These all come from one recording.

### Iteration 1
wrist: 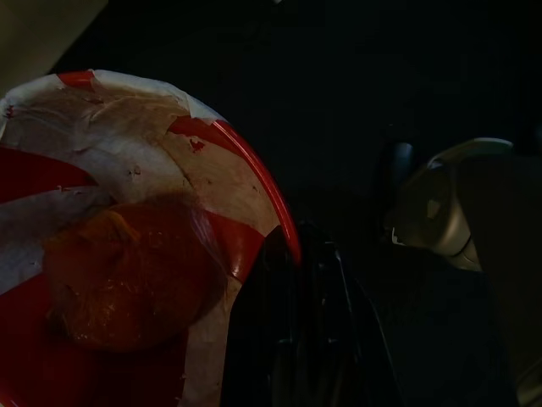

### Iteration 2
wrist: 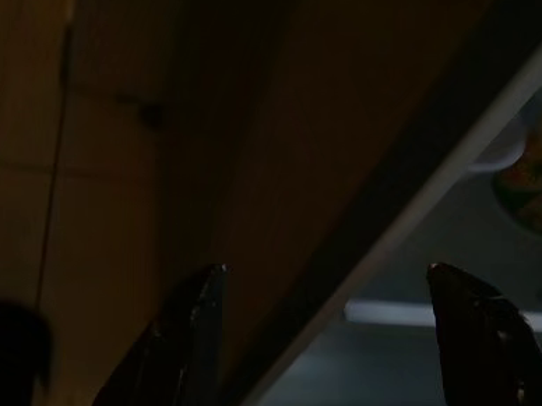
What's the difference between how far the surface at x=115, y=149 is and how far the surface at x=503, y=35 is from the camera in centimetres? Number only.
70.7

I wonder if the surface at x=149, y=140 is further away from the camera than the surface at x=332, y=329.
yep

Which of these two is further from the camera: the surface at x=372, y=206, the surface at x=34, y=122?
surface at x=34, y=122

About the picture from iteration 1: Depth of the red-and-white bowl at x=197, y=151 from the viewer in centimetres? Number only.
12.5

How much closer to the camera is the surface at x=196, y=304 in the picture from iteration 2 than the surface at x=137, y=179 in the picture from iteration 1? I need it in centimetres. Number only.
5.6

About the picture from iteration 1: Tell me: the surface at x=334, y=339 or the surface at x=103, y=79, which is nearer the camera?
surface at x=334, y=339

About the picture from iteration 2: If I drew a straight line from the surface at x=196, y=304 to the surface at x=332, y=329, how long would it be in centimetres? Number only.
25.6

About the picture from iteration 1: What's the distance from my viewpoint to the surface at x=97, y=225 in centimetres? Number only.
13.1

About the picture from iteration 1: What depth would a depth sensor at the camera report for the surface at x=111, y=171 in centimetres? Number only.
14.3

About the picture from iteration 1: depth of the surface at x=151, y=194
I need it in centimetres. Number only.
14.7

